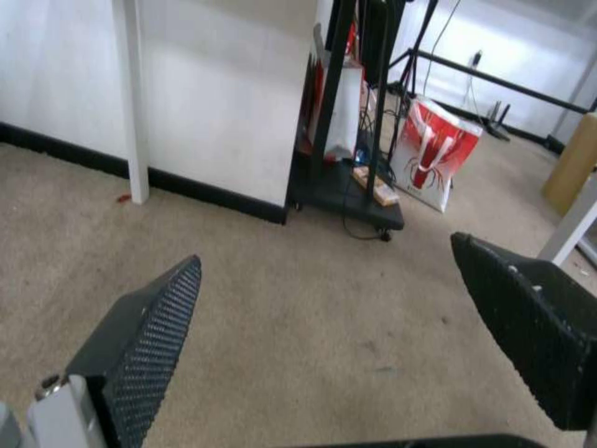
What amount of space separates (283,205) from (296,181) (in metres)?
0.116

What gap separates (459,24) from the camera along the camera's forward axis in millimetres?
2611

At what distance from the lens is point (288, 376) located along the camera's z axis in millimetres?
646

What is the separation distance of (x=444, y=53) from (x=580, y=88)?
1.268 m

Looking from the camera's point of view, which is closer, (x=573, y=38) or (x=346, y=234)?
(x=346, y=234)

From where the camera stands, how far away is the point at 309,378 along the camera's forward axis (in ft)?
2.144

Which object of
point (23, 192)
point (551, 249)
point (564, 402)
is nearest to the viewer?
point (564, 402)

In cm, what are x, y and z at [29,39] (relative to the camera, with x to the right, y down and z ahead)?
(-72.3, -38.4, 79.4)

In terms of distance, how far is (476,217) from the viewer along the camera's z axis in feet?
4.737

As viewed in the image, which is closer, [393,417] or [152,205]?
[393,417]

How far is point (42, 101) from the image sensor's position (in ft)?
2.835

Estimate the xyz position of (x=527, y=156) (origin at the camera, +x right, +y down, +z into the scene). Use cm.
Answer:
(191.4, -47.4, 254.8)

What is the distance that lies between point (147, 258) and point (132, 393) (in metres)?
0.773

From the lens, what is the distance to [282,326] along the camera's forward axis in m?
0.728

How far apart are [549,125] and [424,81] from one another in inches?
50.68

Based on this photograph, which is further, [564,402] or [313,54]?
[313,54]

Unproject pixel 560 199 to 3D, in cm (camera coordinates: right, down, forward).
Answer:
(157.7, -14.5, 183.0)

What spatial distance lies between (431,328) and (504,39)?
8.897 feet

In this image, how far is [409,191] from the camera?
4.584ft

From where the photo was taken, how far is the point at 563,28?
8.472 ft

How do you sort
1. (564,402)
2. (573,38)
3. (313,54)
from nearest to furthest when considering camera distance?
(564,402) < (313,54) < (573,38)

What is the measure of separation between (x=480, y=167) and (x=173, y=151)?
191.8cm

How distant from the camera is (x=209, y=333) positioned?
2.188 feet
